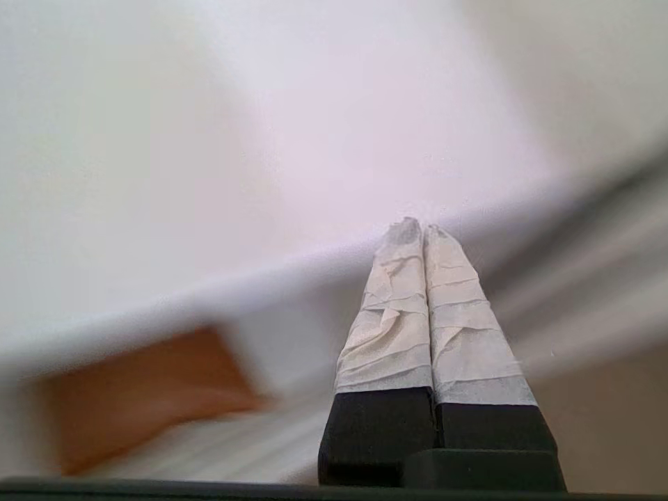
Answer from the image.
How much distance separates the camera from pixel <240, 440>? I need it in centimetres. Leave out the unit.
61.6
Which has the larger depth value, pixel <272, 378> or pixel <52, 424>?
pixel <272, 378>
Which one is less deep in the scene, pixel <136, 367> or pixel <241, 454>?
pixel <136, 367>
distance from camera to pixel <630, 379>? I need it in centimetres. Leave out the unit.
100.2
